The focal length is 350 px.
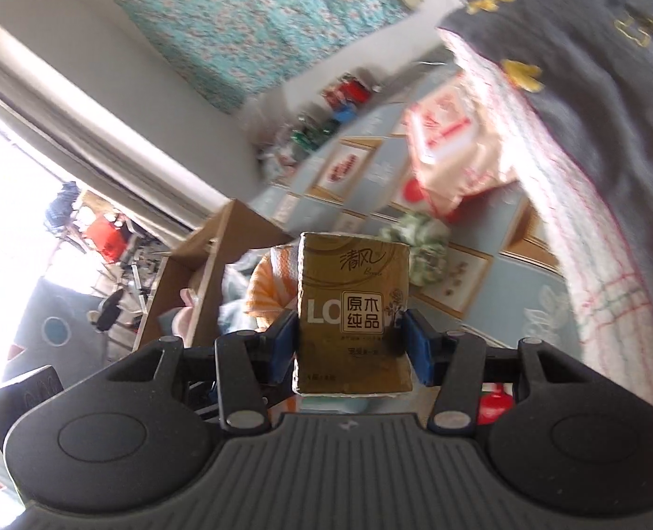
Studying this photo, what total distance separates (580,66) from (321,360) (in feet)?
1.126

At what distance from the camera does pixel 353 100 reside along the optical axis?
1750 mm

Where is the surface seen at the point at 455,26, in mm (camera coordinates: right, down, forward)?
(180, -336, 388)

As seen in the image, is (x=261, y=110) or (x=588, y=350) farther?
(x=261, y=110)

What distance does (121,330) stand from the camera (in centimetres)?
226.6

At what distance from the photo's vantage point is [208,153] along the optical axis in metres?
1.755

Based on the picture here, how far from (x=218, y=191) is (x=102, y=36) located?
1184mm

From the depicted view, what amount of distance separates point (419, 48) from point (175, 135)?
1353mm

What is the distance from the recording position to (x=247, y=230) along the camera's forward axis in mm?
563

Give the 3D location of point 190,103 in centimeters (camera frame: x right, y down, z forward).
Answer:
(-79.1, -90.0, 173.9)

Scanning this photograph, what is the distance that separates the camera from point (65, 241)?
2.162m

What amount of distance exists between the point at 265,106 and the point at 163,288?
1507mm

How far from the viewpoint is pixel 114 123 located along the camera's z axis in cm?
137.9

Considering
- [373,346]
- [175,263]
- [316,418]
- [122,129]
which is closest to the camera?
[316,418]

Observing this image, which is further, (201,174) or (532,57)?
(201,174)

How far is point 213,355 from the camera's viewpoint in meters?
0.088

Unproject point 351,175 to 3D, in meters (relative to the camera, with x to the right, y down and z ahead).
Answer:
(0.040, -0.147, 0.561)

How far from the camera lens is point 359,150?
576mm

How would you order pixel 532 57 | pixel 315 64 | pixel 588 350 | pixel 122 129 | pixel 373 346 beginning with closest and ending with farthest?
pixel 373 346 < pixel 588 350 < pixel 532 57 < pixel 122 129 < pixel 315 64

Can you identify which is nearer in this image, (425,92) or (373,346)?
(373,346)

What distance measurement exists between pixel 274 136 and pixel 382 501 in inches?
83.47

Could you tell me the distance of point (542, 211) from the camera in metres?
0.239

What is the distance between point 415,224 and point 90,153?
1762mm
